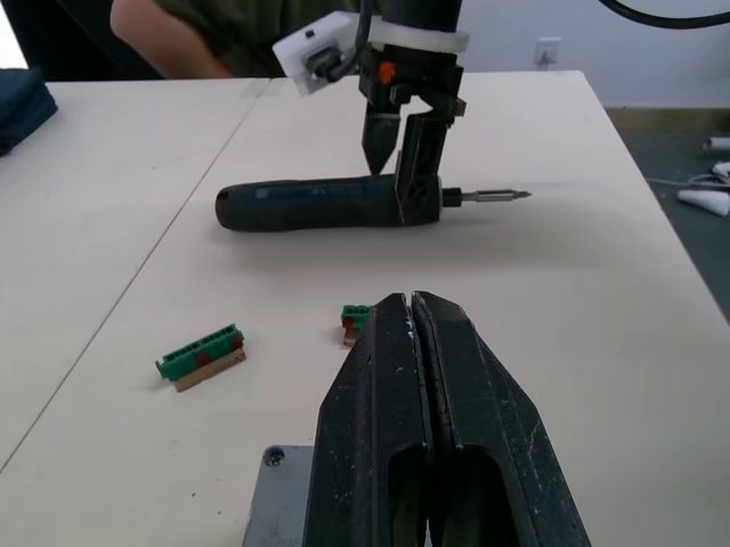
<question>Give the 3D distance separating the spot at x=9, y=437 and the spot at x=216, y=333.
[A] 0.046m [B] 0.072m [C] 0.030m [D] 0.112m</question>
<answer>D</answer>
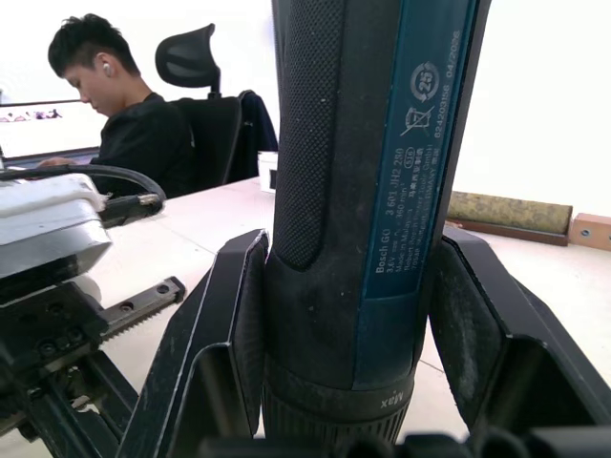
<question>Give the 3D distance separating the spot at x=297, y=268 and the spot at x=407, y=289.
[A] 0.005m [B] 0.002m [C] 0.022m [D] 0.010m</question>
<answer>C</answer>
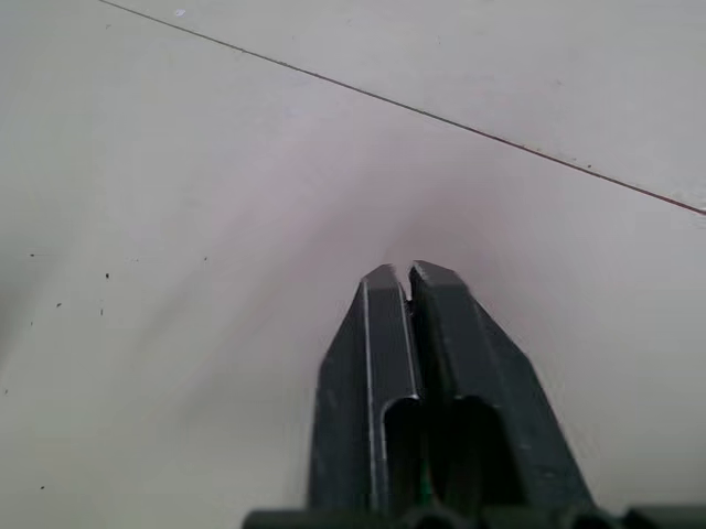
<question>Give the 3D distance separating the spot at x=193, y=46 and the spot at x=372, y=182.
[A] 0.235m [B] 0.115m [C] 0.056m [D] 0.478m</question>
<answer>B</answer>
